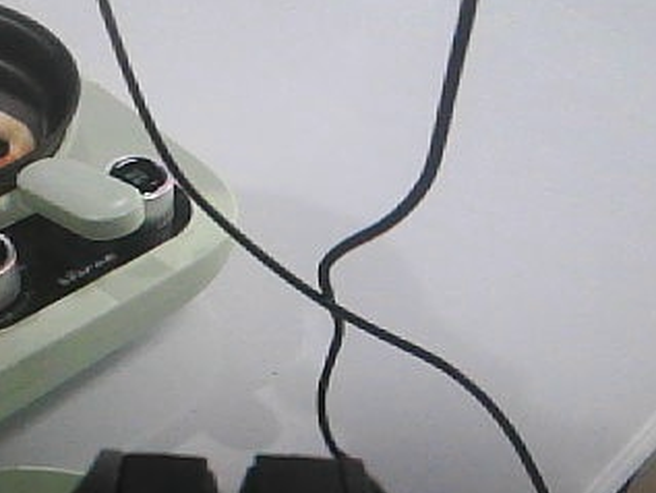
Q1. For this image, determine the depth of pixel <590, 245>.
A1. About 23.1 in.

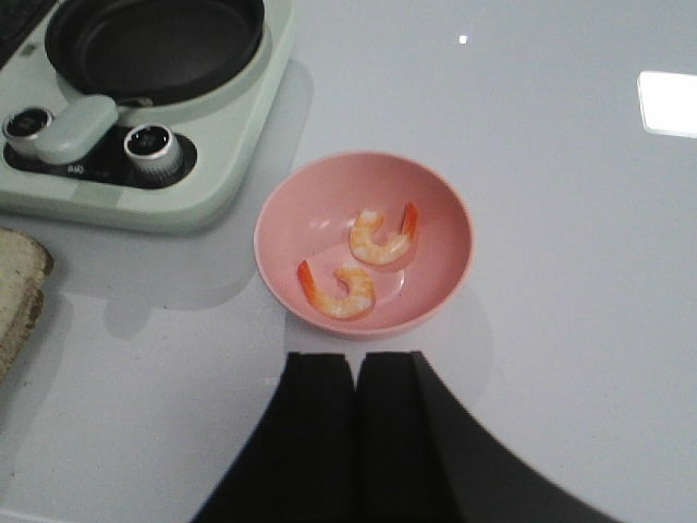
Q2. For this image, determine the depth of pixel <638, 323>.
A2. About 13.9 in.

